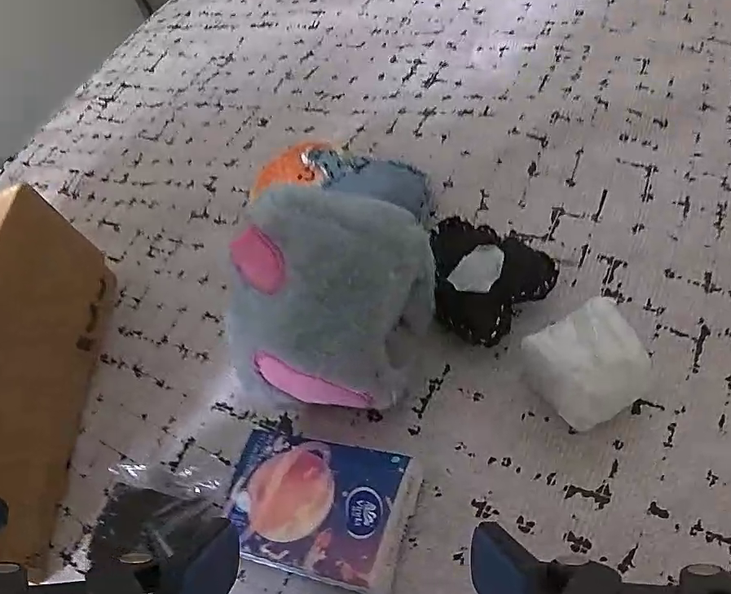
what is distance of the point at (351, 353) to the camera
Around 205 millimeters
what is distance of the point at (629, 63) to the camera
Around 350 millimeters
what is distance of the point at (630, 405) to the camera
Around 227 millimeters
